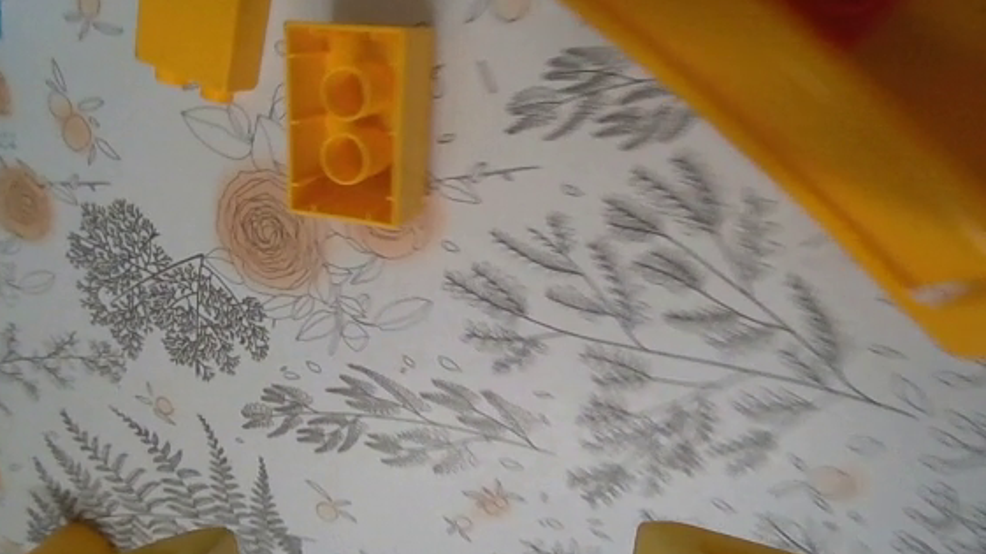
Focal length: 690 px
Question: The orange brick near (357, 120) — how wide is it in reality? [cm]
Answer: Somewhere near 3.7 centimeters.

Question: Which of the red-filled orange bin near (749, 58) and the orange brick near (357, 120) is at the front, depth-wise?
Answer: The red-filled orange bin is nearer the lens.

